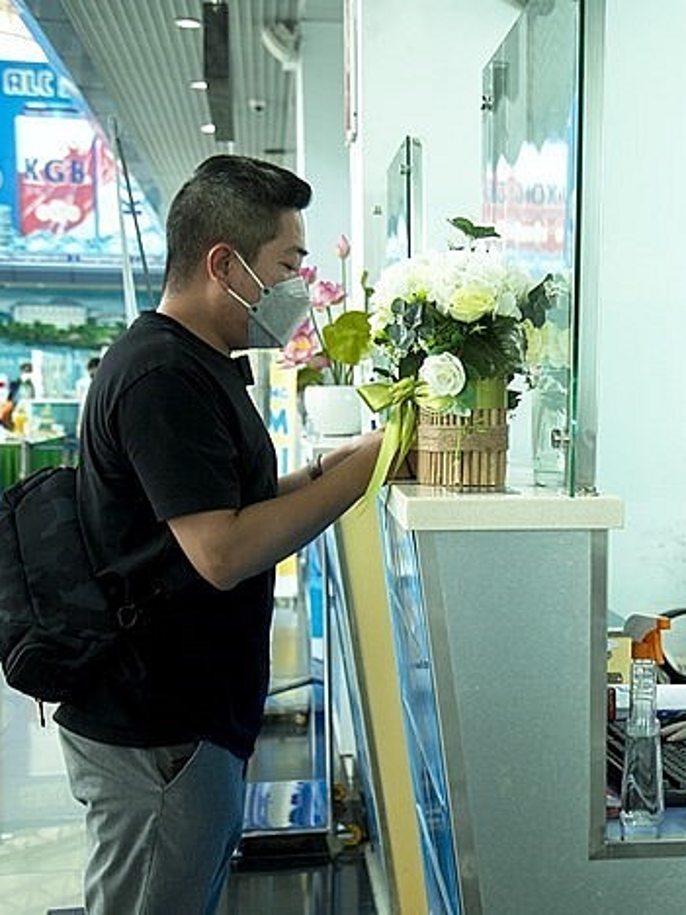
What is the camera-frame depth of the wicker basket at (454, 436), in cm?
208.8
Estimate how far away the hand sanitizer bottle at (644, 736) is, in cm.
202.7
